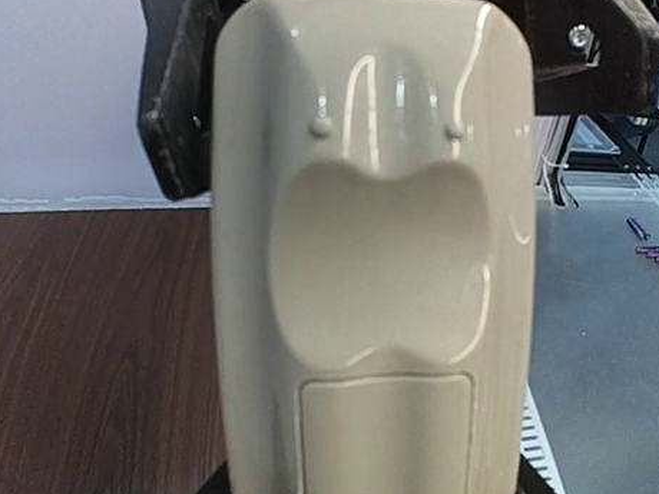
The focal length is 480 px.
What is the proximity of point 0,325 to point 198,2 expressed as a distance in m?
0.56

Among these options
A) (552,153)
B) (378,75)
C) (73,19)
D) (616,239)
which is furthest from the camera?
(552,153)

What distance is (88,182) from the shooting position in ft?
2.23

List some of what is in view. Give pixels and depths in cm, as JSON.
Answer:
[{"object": "battery cover", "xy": [380, 471], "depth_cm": 6.4}]

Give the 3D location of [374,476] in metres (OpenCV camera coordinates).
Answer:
(0.006, 0.033, 0.064)

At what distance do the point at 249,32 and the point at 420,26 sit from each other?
24mm

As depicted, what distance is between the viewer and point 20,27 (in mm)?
516

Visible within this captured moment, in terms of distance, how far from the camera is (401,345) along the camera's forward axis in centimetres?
6.3

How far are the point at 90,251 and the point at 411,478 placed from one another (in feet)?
2.02

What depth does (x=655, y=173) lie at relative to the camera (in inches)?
30.14

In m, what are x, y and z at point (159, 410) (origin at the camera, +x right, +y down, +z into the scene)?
(-0.163, 0.155, 0.424)

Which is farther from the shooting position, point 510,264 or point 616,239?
point 616,239

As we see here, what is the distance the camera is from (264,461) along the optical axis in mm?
67

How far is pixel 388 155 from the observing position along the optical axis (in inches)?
2.36

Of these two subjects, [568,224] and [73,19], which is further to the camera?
[568,224]

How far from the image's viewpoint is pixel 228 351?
6.9 cm

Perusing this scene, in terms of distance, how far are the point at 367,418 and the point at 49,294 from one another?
58.2cm

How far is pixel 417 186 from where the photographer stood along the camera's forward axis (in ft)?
0.20
